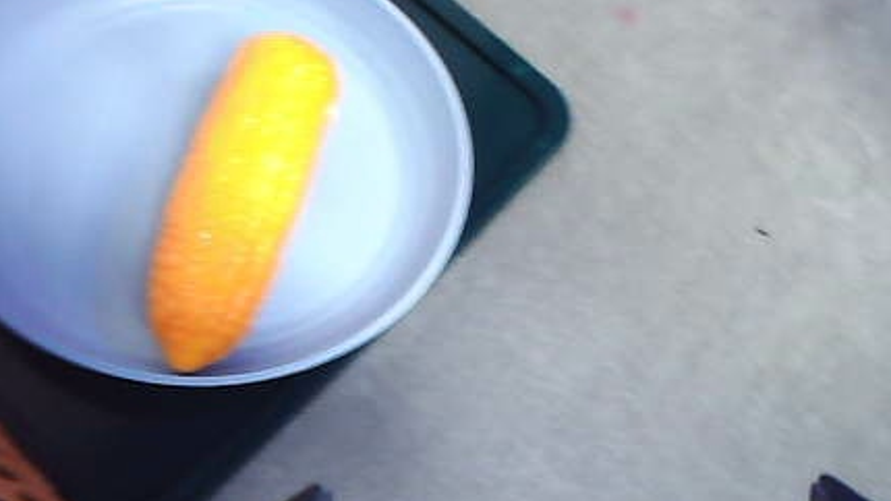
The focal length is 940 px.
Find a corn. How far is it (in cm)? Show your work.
Location: (243, 197)
Opposite edges: (170, 364), (301, 37)
Size in the image = sqrt((301 - 170)^2 + (364 - 37)^2) = 352 px
Physical size: about 14.4 cm
Distance from the camera = focal length * physical size / size in the image = 940 * 14.4 / 352 = 38.5 cm
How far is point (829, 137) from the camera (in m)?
0.496
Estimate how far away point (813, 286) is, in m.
0.455
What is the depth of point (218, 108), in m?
0.371
